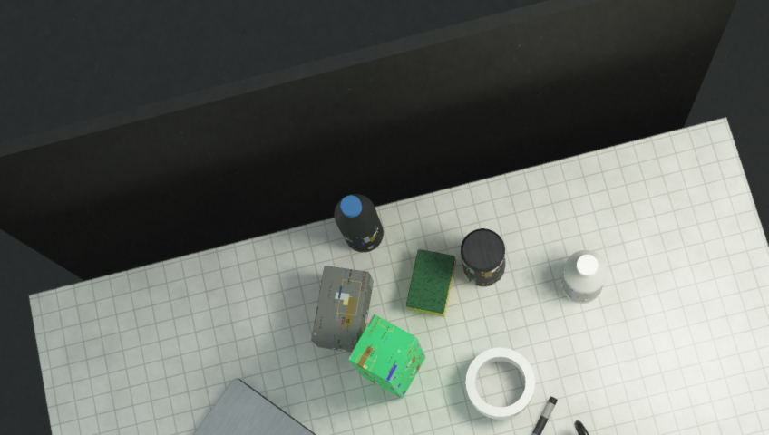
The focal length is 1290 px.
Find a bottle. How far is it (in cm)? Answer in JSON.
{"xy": [584, 276], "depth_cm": 187.2}
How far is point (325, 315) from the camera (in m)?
1.943
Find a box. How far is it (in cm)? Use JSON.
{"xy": [387, 356], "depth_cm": 179.0}
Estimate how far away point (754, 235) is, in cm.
198.7
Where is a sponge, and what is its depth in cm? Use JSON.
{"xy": [431, 283], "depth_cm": 197.6}
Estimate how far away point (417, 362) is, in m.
1.926
